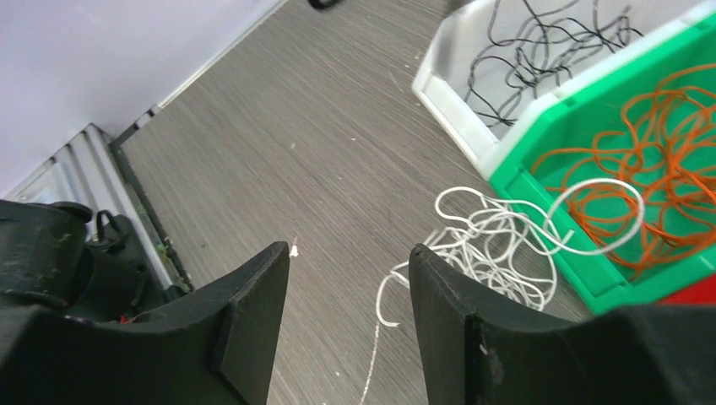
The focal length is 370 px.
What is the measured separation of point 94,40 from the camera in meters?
0.486

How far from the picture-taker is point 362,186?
34.6 centimetres

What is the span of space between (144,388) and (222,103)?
0.464 meters

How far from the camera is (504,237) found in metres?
0.284

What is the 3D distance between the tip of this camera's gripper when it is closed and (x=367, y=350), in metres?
0.162

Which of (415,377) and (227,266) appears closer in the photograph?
(415,377)

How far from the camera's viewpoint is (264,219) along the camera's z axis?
366 mm

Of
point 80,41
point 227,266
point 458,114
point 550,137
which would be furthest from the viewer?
point 80,41

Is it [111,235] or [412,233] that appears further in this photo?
[111,235]

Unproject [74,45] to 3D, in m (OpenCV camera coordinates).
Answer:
(-0.368, -0.214, 0.476)

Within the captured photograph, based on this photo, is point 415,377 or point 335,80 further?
point 335,80

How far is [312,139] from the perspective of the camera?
391 millimetres

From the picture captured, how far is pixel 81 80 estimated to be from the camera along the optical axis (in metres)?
0.505

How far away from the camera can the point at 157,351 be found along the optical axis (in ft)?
0.165

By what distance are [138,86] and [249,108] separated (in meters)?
0.240

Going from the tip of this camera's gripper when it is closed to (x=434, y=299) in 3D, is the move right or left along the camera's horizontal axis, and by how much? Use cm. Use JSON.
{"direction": "right", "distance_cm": 2.6}

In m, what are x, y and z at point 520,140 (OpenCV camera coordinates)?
(0.114, -0.045, 0.247)

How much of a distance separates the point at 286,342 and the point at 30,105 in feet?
1.607

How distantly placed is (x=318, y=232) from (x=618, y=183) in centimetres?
24.1

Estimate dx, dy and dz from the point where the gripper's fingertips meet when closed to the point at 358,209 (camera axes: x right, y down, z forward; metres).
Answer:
(0.007, -0.016, 0.188)

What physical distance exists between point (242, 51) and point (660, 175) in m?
0.485

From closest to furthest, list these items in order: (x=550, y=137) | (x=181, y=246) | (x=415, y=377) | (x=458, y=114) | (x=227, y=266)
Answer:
(x=550, y=137) < (x=415, y=377) < (x=458, y=114) < (x=227, y=266) < (x=181, y=246)

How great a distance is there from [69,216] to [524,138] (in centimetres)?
35.2

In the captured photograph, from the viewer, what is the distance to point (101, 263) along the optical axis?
1.076 ft

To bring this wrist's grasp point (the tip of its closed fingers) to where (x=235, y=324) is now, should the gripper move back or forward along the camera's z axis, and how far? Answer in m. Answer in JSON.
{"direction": "back", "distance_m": 0.067}

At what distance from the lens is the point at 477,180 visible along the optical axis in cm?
31.1

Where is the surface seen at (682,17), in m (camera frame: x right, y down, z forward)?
(0.207, -0.120, 0.228)
